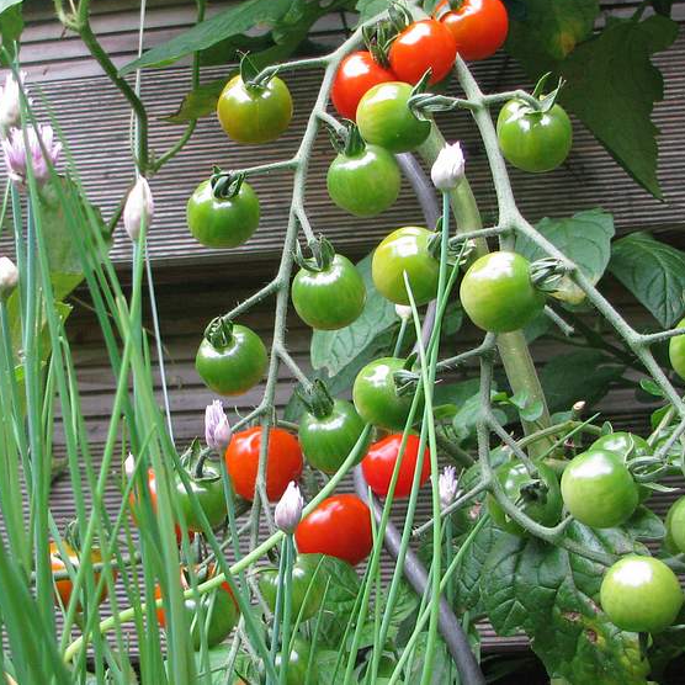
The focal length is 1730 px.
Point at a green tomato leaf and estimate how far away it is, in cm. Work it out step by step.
Position in the image: (621, 91)
Edge pixels: (615, 21), (643, 187)
Size in pixels = sqrt((643 - 615)**2 + (187 - 21)**2) = 168 px
Physical size ~ 6.9 cm
Distance = focal length * physical size / size in pixels = 1730 * 6.9 / 168 = 71.1 cm
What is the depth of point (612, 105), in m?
0.71
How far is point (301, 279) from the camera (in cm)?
56.2
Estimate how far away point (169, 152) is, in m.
0.77
